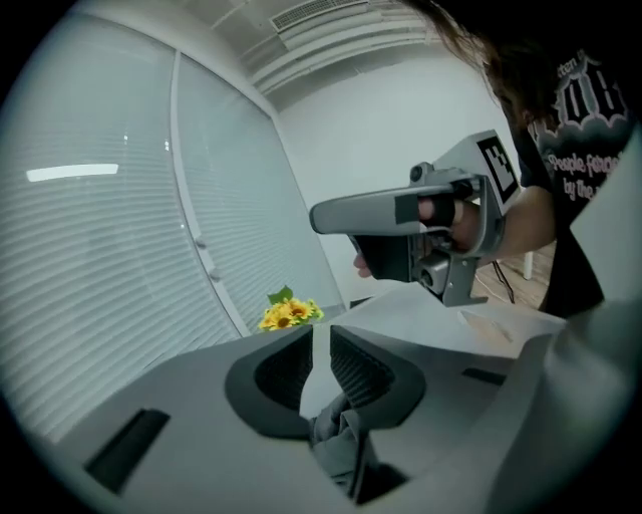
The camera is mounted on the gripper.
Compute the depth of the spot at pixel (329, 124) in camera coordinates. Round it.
121 centimetres
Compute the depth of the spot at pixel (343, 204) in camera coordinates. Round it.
11 centimetres
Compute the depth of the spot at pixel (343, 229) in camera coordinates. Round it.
11 centimetres
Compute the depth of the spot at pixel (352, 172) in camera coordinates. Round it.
129 centimetres
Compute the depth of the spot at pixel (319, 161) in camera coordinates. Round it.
129 centimetres
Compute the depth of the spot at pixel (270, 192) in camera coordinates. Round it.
86 centimetres
